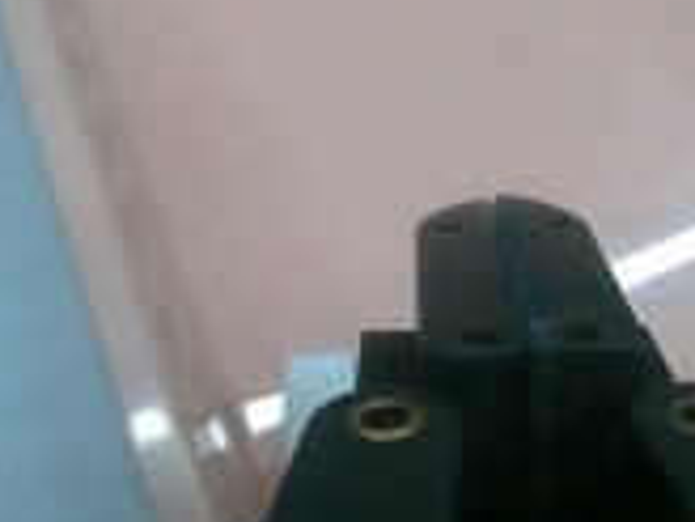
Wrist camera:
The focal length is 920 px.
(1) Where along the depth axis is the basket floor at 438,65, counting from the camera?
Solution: Around 23 centimetres.
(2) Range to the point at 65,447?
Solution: I'd estimate 18 centimetres.
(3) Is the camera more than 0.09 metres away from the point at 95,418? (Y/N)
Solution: Y
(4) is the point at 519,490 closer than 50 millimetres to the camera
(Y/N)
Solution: N
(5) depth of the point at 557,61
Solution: 23 centimetres from the camera.
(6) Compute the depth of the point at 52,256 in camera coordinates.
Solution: 20 centimetres.
